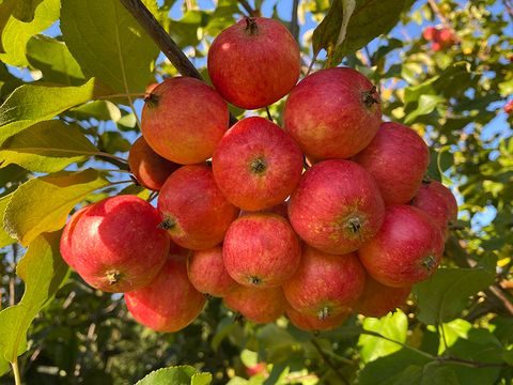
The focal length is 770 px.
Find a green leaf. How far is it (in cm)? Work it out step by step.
Pixel: (48, 202)
Endpoints: (5, 228), (97, 172)
Size in the image = sqrt((97 - 5)**2 + (228 - 172)**2) = 108 px
Physical size ~ 4.9 cm
Distance from the camera = focal length * physical size / size in the image = 770 * 4.9 / 108 = 34.9 cm
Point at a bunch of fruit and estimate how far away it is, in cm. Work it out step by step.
Pixel: (266, 198)
Endpoints: (67, 224), (446, 188)
Size in the image = sqrt((446 - 67)**2 + (224 - 188)**2) = 381 px
Physical size ~ 16.1 cm
Distance from the camera = focal length * physical size / size in the image = 770 * 16.1 / 381 = 32.5 cm
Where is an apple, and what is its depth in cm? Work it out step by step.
Pixel: (117, 244)
Endpoints: (62, 251), (168, 237)
Size in the image = sqrt((168 - 62)**2 + (251 - 237)**2) = 107 px
Physical size ~ 4.6 cm
Distance from the camera = focal length * physical size / size in the image = 770 * 4.6 / 107 = 33.1 cm
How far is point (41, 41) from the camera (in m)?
0.44
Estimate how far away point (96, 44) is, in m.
0.37
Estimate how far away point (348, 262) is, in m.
0.32
